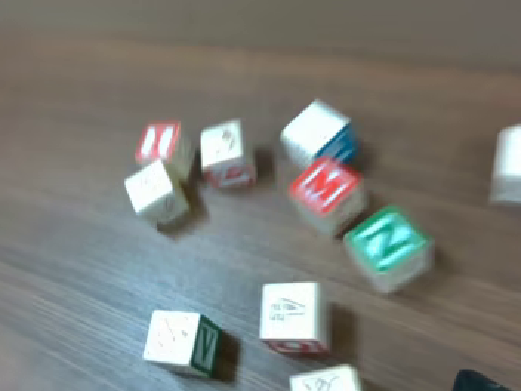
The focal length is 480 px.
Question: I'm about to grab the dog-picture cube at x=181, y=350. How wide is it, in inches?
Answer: 1.6

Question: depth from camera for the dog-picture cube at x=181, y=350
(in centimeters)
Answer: 25.9

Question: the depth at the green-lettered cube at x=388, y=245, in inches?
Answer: 9.6

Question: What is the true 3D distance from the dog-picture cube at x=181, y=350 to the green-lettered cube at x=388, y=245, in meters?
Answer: 0.122

